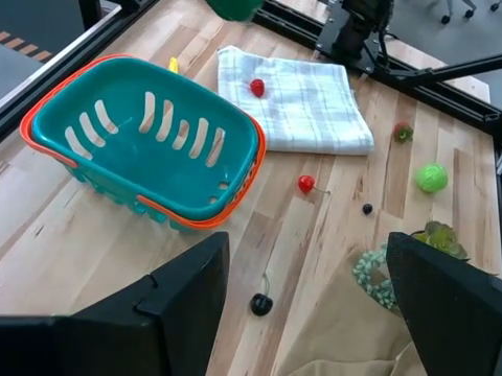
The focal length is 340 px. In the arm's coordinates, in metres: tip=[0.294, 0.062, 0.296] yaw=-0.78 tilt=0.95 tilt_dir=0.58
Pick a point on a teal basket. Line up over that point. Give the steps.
Teal basket: pixel (85, 94)
Going straight down, the gripper lands at: (214, 361)
Offset right in the image ≈ -0.191 m
Offset up in the image ≈ 0.267 m
Image right, in the arm's axes = (cos(yaw), sin(yaw)) = (cos(-0.78), sin(-0.78)) = (0.711, -0.703)
Image up, in the arm's axes = (-sin(yaw), cos(yaw)) = (0.703, 0.711)
Move = offset right × image right + offset up × image up = -0.191 × (0.711, -0.703) + 0.267 × (0.703, 0.711) = (0.052, 0.324) m
New position = tip + move = (0.294, 0.062) + (0.052, 0.324) = (0.346, 0.386) m
Distance to move = √(0.052² + 0.324²) = 0.328 m
Lined up before moving (within 0.02 m)? 0.328 ≥ 0.02, so no
